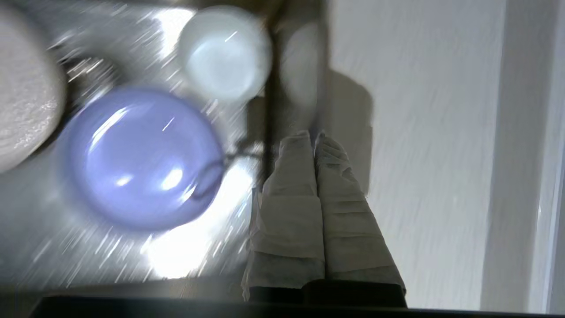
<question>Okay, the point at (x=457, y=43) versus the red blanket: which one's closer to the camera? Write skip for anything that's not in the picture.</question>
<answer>skip</answer>
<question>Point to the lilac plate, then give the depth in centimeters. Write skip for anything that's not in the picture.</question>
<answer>(x=141, y=156), 38.5 cm</answer>
